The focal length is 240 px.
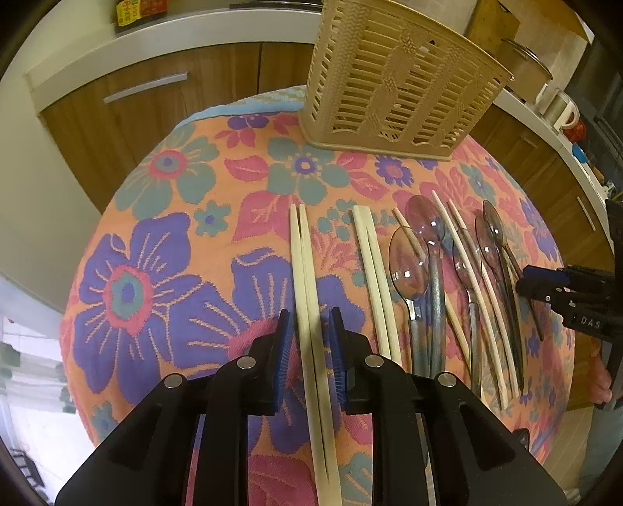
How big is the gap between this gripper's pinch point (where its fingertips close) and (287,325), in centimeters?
2.7

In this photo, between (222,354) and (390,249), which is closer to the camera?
(222,354)

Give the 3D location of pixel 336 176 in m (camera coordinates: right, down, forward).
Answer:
(0.020, -0.067, 0.185)

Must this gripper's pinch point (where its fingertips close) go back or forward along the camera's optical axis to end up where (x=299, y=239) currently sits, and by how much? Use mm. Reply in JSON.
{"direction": "forward", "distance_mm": 21}

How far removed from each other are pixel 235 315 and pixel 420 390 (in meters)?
0.100

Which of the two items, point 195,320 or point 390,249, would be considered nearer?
point 195,320

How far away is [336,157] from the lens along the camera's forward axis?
19.6 centimetres

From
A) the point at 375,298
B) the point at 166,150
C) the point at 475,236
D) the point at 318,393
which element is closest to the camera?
the point at 318,393

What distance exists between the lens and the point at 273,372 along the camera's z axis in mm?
74

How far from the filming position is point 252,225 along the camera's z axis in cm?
15.2

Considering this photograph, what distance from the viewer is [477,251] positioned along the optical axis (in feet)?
0.567

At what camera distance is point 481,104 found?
0.159 meters

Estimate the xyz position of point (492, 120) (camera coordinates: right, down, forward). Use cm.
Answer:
(45.6, -34.8, 39.4)

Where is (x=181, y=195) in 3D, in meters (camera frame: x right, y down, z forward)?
(-0.094, -0.046, 0.151)

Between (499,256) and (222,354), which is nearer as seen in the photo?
(222,354)

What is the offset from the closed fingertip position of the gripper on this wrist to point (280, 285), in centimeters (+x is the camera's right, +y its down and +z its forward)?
(-1.8, -1.9, 0.8)

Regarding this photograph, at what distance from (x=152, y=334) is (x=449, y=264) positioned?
8.45 inches

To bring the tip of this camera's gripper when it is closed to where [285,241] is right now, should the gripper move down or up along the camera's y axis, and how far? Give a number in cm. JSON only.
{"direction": "up", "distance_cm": 4.5}

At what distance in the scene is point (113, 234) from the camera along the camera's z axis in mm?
127

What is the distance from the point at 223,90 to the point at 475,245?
381 millimetres

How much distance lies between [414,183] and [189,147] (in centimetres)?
20.6

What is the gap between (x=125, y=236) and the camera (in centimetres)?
12.9

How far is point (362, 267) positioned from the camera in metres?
0.154

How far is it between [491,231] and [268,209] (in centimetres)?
20.9

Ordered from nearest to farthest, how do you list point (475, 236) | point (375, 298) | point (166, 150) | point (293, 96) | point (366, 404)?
point (366, 404) < point (375, 298) < point (166, 150) < point (475, 236) < point (293, 96)

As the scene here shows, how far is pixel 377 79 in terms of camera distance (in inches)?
5.43

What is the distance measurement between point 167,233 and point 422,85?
0.223m
